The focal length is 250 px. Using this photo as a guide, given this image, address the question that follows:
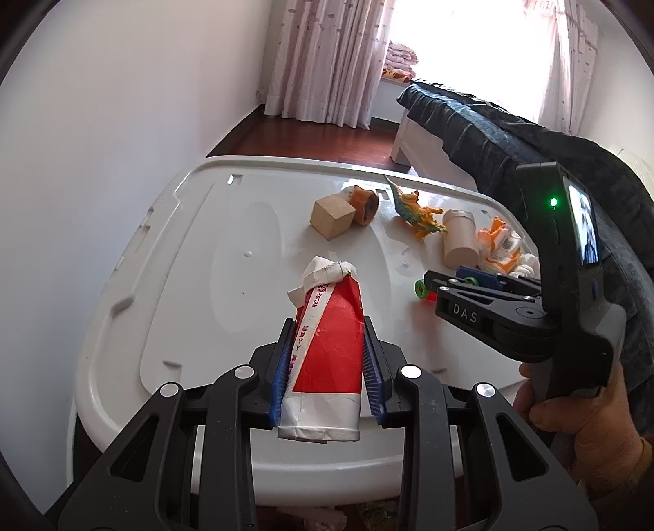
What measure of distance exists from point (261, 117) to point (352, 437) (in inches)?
78.37

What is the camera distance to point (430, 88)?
91.6 cm

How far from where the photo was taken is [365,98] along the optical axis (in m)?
1.563

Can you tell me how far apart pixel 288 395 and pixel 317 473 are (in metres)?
0.103

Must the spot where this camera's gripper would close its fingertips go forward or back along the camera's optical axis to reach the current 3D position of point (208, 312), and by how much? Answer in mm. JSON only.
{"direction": "forward", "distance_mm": 67}

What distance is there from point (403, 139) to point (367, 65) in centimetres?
72.3

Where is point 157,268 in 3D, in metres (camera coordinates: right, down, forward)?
(-0.176, 0.003, 0.214)

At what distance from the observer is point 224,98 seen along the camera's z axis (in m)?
0.930

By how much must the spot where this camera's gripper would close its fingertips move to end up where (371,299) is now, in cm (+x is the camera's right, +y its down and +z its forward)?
(4.2, -0.2, 10.9)

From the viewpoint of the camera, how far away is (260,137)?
139.3 cm

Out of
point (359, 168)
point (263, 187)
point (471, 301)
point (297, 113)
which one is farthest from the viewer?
point (297, 113)

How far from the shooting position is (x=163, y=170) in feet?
2.009

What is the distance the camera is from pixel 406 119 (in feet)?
3.883

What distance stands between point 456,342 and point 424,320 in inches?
1.64

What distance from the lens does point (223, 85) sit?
866 millimetres

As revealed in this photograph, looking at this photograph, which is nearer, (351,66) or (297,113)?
(351,66)

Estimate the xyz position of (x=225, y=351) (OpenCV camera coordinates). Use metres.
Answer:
(-0.082, 0.067, 0.179)

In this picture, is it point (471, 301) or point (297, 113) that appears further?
point (297, 113)

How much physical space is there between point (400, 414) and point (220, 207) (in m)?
0.303

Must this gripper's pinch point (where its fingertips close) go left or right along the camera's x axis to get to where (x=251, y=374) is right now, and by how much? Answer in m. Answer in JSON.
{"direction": "left", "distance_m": 0.026}

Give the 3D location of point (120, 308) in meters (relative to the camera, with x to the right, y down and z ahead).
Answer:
(-0.197, 0.040, 0.174)

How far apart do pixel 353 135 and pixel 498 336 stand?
1.802m

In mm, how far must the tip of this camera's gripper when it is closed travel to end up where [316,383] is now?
50

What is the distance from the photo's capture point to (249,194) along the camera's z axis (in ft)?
1.057

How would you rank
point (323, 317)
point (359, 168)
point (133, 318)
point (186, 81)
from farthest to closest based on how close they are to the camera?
1. point (186, 81)
2. point (359, 168)
3. point (133, 318)
4. point (323, 317)

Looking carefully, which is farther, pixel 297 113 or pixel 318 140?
pixel 297 113

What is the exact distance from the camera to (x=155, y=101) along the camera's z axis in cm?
45.2
